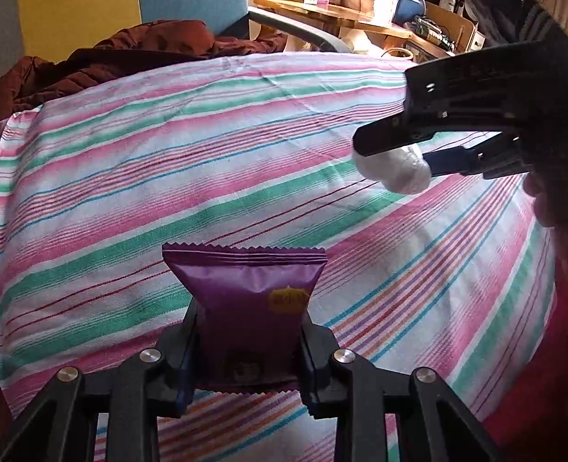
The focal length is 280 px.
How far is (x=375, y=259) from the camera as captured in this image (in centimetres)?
17.8

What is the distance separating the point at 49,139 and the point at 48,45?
67.0cm

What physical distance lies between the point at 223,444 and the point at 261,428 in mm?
19

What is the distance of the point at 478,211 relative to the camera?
0.765ft

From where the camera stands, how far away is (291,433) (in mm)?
105

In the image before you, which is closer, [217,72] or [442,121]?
[442,121]

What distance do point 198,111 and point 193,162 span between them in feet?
0.275

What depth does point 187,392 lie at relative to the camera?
0.229 ft

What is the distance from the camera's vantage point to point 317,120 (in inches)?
11.05

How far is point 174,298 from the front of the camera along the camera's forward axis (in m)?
0.138

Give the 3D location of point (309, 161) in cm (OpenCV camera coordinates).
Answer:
(2.2, -5.9, 23.3)

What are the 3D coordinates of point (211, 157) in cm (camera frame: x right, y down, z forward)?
(-5.8, -6.0, 21.5)

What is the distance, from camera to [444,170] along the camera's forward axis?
184 millimetres

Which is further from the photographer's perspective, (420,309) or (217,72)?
(217,72)

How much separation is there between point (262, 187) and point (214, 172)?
3.9 centimetres

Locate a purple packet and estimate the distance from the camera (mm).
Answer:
(248, 297), 84 mm

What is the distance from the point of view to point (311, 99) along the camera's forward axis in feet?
1.019

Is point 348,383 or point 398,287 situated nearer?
point 348,383

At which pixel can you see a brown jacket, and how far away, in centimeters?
[116,56], 34.5 centimeters
